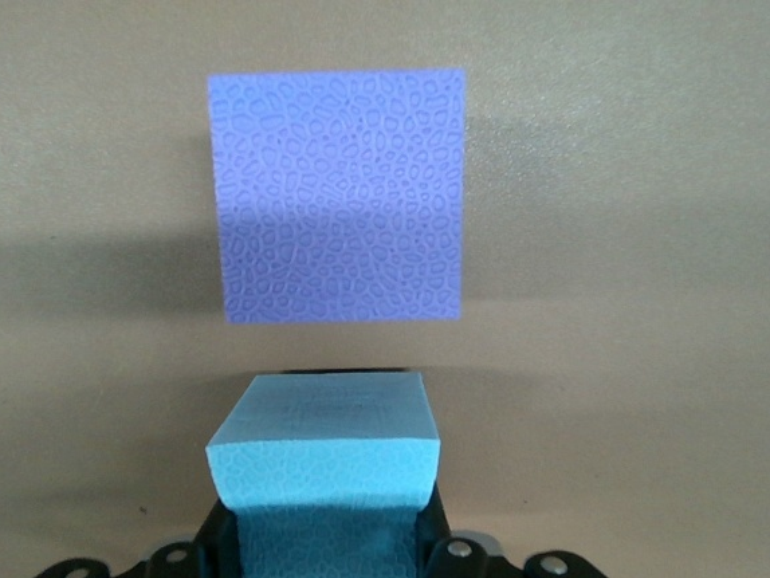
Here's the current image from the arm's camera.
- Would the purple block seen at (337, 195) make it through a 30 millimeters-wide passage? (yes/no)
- No.
